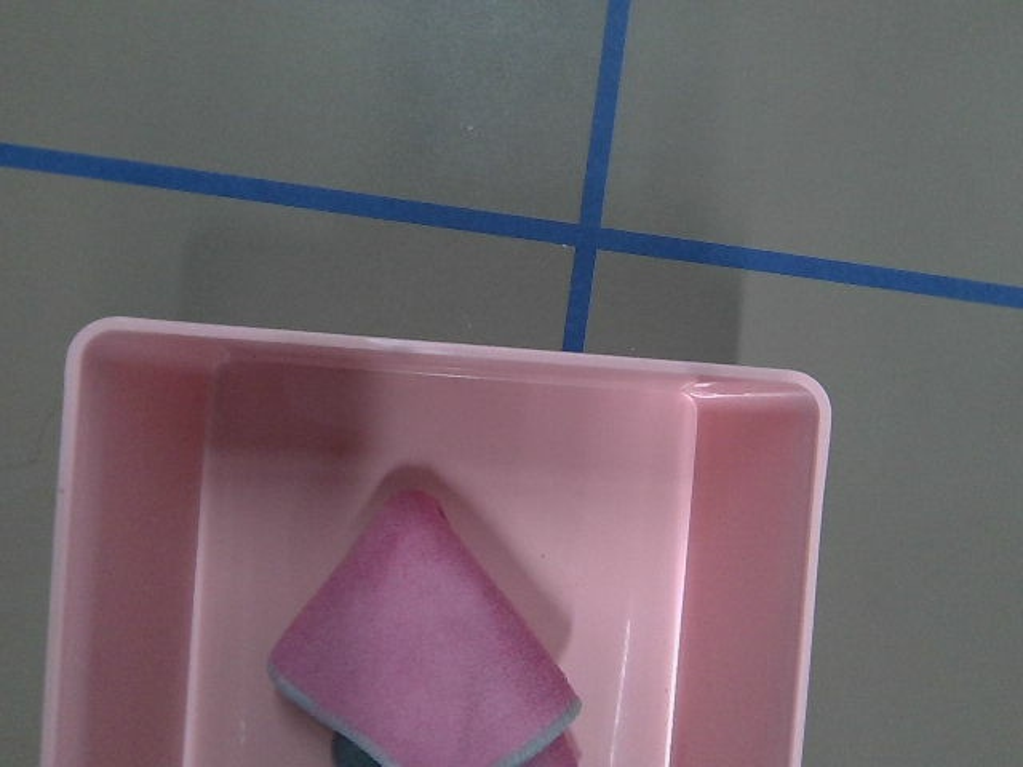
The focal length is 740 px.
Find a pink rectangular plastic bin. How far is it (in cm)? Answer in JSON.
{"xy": [633, 496], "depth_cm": 34.3}
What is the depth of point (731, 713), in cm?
29.4
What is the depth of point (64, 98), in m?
0.32
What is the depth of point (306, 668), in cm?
30.3
